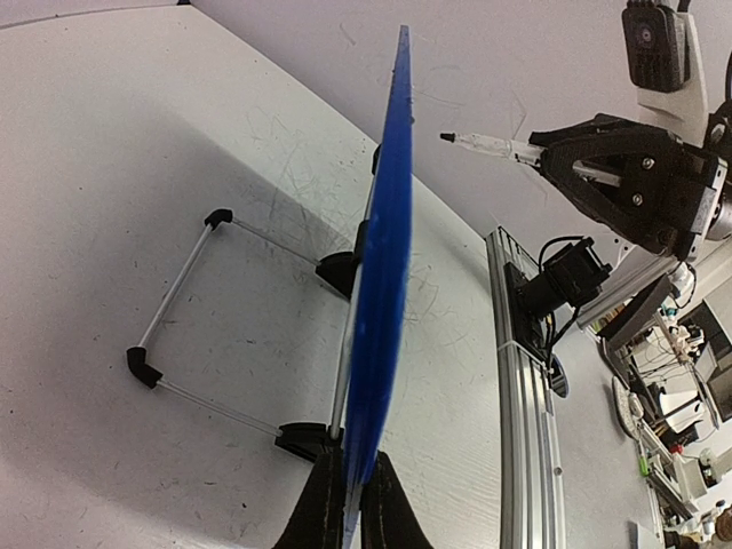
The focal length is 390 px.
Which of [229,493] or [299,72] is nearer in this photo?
[229,493]

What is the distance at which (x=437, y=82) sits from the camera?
0.588 metres

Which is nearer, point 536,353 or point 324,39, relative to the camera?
point 536,353

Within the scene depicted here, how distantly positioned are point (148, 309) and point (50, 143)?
167mm

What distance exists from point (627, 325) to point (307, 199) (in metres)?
1.035

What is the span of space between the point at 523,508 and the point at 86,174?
485mm

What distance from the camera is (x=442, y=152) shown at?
0.648 meters

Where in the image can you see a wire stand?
[175,286]

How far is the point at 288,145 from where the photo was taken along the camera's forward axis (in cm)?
45.8

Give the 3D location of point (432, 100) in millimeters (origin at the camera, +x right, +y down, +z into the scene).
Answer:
(128, -280, 603)

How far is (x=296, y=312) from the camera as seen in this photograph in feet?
0.997

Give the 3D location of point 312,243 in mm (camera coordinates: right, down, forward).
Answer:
(-41, -23, 370)

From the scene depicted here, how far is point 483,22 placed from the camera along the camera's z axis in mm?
519

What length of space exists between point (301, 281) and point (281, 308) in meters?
0.039

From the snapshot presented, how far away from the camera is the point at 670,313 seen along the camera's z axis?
5.821ft

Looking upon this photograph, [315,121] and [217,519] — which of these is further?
[315,121]

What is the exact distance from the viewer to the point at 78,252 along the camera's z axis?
20.8 cm

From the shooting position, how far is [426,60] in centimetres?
57.3
